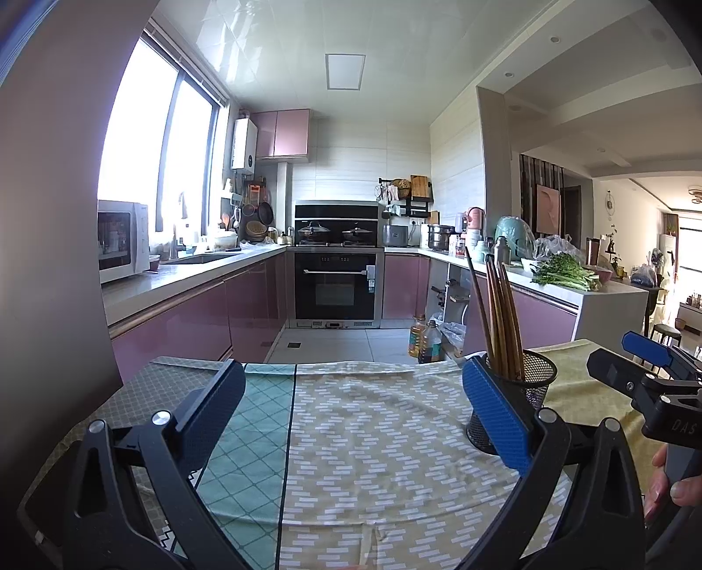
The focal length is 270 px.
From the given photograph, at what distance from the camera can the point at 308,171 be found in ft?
9.244

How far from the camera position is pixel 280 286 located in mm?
2344

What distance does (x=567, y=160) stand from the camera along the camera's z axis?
281.8 centimetres

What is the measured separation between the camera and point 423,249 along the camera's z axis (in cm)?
245.0

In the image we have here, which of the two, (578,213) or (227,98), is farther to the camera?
(578,213)

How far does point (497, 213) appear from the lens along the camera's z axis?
5.881 ft

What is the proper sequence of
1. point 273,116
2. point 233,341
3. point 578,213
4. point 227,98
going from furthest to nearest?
point 578,213 > point 273,116 > point 227,98 > point 233,341

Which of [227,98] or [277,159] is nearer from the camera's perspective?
[227,98]

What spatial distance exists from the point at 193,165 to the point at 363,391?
227.9cm

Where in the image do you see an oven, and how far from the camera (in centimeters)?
(336, 285), 252.7 centimeters

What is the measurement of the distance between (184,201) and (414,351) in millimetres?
1881

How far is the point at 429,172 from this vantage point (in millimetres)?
2906

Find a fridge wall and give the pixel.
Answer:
[48, 219]

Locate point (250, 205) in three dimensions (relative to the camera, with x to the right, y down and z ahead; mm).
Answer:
(-1086, -828, 2637)

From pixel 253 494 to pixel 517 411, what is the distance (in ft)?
0.753

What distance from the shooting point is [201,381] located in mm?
343

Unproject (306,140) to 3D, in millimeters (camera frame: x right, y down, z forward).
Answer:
(-487, -1491, 2500)

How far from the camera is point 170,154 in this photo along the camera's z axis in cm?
142.8

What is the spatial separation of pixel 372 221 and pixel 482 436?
2.678 metres

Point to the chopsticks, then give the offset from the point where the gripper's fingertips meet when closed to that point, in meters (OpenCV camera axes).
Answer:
[500, 320], offset (0.170, 0.008, 0.148)

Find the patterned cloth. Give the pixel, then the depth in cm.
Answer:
(373, 438), 26.7 cm

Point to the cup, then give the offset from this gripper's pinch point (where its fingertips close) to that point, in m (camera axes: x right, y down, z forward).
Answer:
[533,393], offset (0.171, 0.070, 0.069)
